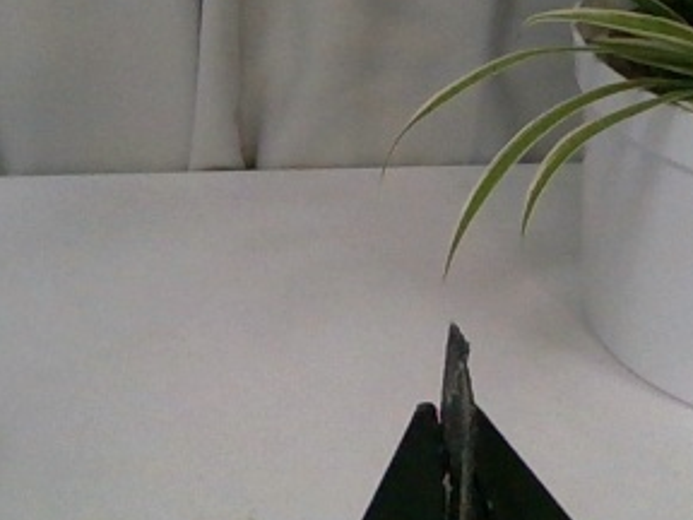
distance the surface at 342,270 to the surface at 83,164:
18 centimeters
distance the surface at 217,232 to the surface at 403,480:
43 centimeters
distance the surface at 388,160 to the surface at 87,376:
23 centimeters
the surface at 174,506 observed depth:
35 centimeters
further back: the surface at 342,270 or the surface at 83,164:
The surface at 83,164
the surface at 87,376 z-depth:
41 centimeters
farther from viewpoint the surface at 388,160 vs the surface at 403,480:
The surface at 388,160
